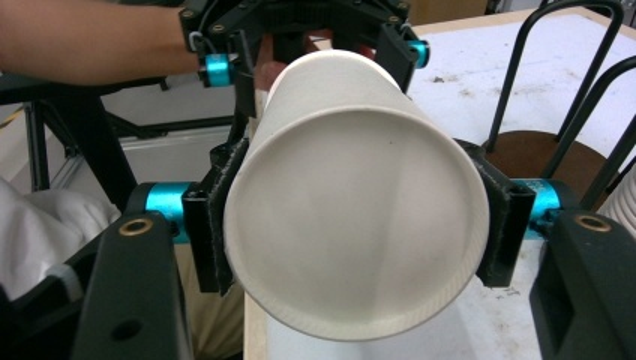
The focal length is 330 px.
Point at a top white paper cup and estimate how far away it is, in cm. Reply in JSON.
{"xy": [356, 224], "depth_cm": 7.3}
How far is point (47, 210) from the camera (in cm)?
34.8
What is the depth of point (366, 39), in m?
0.193
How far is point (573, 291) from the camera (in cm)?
6.0
